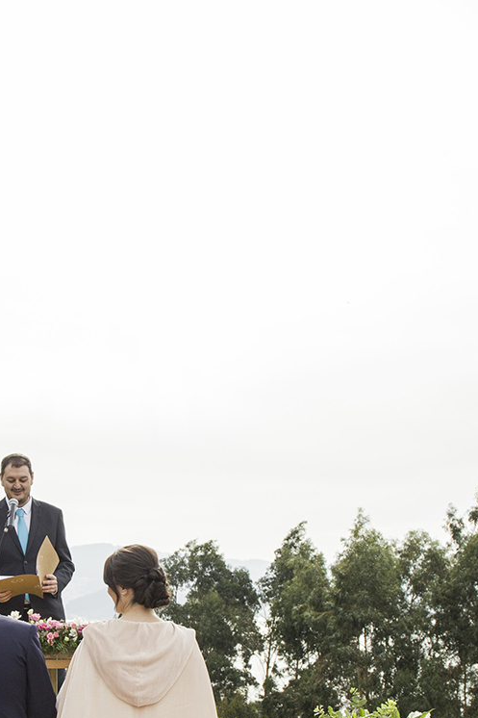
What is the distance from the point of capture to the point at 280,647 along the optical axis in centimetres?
3633

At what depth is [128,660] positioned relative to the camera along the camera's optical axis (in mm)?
5477

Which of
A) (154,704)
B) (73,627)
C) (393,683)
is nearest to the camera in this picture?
(154,704)

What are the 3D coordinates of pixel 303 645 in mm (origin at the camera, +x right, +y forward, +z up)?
(2288, 35879, -10012)

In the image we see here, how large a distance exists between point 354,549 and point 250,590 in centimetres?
492

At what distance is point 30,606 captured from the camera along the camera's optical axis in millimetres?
8127

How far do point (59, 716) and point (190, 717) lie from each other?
0.73 meters

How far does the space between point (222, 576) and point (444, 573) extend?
26.9 feet

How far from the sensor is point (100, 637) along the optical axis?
18.2ft

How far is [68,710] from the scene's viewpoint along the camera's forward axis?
549 centimetres

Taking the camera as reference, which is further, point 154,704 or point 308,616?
point 308,616

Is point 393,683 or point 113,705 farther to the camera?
point 393,683

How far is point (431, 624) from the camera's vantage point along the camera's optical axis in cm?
3454

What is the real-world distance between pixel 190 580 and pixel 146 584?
33.9m

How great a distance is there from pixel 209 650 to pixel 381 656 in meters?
5.83

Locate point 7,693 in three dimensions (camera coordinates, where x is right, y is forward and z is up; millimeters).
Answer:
(-1344, 5827, -1953)

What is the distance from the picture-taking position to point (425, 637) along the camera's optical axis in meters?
34.5

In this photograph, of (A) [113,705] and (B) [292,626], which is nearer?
(A) [113,705]

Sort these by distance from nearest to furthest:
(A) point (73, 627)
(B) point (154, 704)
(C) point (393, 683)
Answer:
(B) point (154, 704) → (A) point (73, 627) → (C) point (393, 683)

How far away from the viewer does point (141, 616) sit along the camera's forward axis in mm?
5673

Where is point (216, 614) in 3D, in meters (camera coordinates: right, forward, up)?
(-0.73, 36.24, -9.05)

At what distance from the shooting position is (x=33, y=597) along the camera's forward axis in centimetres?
818

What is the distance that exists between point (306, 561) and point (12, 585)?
2985 centimetres
